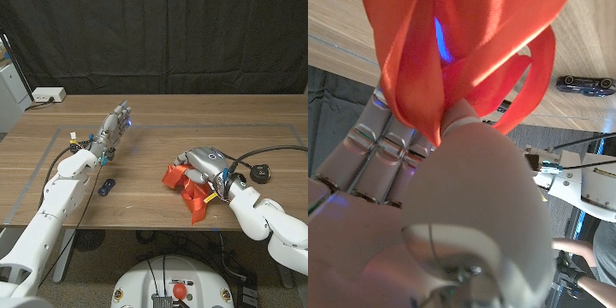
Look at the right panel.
depth of the toy car at (583, 83): 31 centimeters
d(the surface at (316, 167), the surface at (312, 42)): 49 centimeters
the toy car at (583, 83) to the surface at (601, 211) straight line: 19 centimeters
shallower of the surface at (351, 112) and the surface at (312, 42): the surface at (312, 42)
